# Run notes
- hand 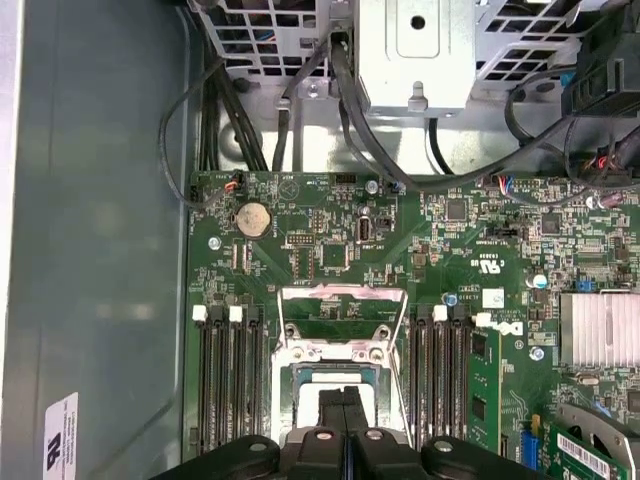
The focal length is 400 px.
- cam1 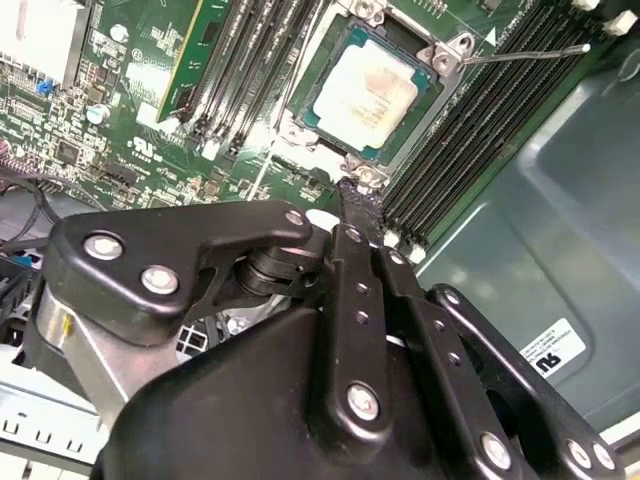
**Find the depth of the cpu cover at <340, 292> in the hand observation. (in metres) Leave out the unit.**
0.238

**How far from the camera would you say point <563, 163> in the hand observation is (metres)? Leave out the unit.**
0.242

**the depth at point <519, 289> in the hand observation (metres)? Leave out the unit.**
0.238

